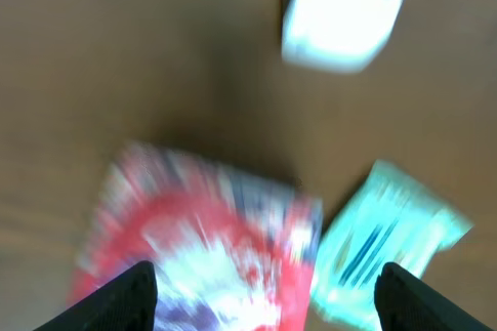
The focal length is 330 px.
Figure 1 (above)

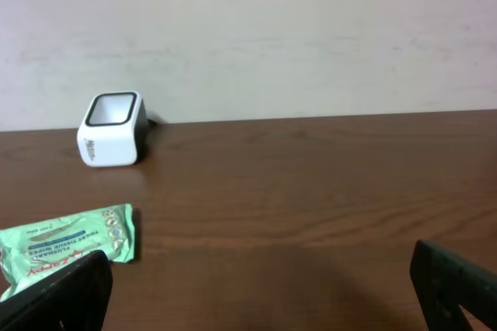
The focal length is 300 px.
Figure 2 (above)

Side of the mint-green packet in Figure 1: right.
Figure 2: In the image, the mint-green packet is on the left.
